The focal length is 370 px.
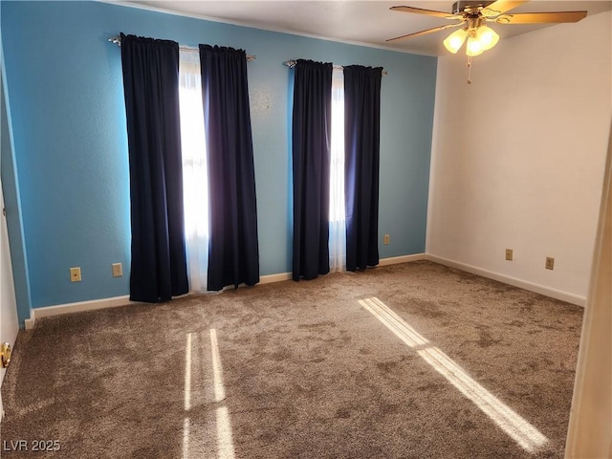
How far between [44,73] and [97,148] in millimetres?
618

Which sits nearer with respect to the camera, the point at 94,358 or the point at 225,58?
the point at 94,358

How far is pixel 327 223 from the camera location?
4.00 m

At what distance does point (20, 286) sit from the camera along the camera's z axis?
106 inches

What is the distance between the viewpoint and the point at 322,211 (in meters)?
3.97

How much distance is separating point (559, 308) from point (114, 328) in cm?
370

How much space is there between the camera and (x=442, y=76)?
4.44m

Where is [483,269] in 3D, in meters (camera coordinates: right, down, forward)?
(1.98, 0.44, 4.14)

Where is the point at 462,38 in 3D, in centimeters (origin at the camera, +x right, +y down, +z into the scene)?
(99, -121, 234)

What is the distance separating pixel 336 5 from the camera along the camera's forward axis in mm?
2936

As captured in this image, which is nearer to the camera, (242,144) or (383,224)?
(242,144)

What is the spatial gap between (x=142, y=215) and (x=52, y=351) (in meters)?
1.17

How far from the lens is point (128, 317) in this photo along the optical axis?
298 cm

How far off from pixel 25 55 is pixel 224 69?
144cm

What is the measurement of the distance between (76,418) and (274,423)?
3.22 ft

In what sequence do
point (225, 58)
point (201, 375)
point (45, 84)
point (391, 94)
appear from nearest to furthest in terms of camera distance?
point (201, 375) → point (45, 84) → point (225, 58) → point (391, 94)

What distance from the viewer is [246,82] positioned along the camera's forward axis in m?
3.36

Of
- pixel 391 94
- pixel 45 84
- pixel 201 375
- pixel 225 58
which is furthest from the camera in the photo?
pixel 391 94

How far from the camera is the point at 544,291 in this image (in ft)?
11.7

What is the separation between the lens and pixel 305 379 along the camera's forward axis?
2184mm

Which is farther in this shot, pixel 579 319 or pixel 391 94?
pixel 391 94

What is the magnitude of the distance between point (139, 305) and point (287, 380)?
172cm

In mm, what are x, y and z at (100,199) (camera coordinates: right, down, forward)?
(-1691, -248, 3051)
